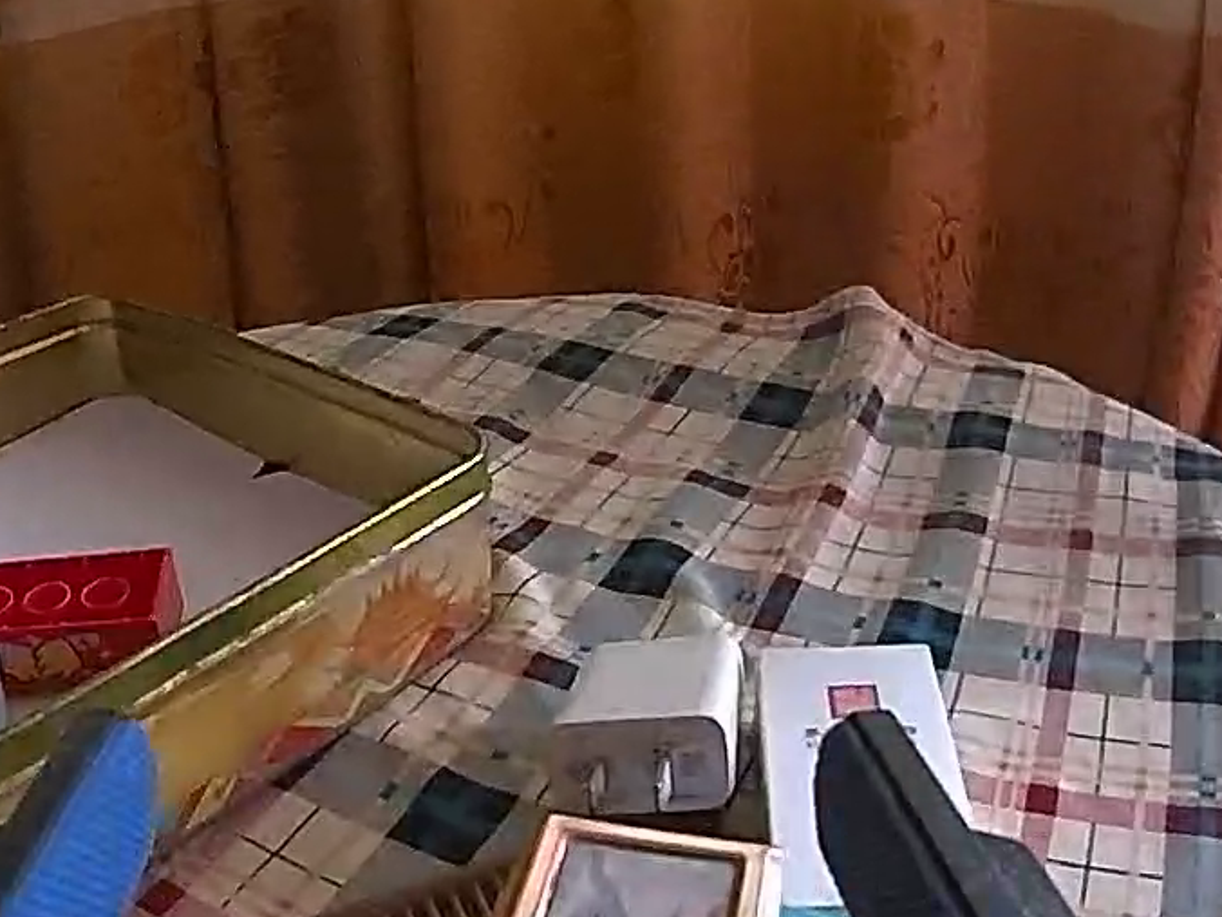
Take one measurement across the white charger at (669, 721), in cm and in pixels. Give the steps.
True size ≈ 3.7 cm
Edge pixels: (548, 731), (737, 717)
Apparent size = √((737 − 548)² + (731 − 717)²) = 190 px
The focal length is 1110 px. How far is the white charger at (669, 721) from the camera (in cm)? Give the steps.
Distance from the camera = focal length × true size ÷ apparent size = 1110 × 3.7 ÷ 190 = 21.6 cm
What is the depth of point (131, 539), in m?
0.32
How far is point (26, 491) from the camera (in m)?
0.35
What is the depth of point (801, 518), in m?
0.32
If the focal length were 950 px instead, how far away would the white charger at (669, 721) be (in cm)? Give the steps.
Distance from the camera = focal length × true size ÷ apparent size = 950 × 3.7 ÷ 190 = 18.5 cm
